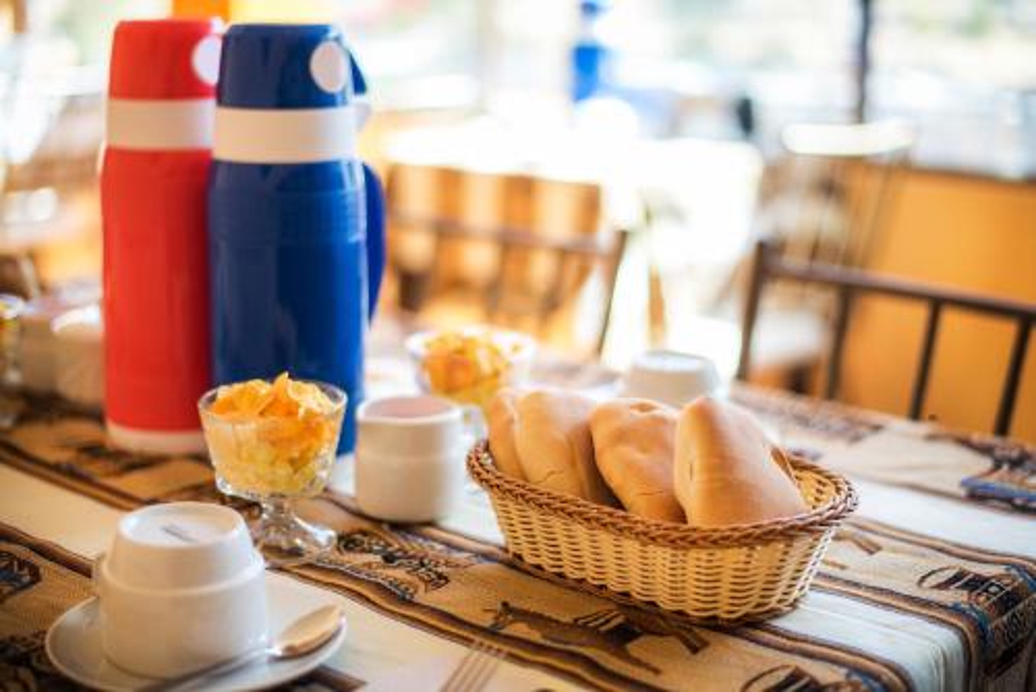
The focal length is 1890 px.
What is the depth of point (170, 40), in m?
1.38
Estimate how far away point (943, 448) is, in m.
1.54
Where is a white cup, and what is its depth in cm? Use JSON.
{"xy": [181, 589], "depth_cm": 106.9}
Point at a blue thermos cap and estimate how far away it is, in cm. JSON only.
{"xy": [286, 67], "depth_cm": 133.0}
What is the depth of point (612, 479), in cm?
121.4
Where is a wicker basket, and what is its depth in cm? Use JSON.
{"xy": [668, 545], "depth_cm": 114.3}
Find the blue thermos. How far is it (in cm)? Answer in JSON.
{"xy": [293, 212], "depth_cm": 135.0}
